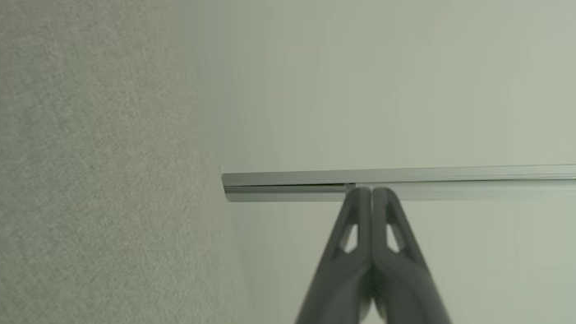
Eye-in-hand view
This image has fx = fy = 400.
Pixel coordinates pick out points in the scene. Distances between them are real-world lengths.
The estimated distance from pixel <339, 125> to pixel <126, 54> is 46 cm.
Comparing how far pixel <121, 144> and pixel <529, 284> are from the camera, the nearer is pixel <121, 144>.
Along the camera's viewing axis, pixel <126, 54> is 29 cm out.
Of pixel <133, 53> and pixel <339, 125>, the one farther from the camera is pixel <339, 125>.
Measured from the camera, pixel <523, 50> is 58 cm away.
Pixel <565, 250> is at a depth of 71 cm.
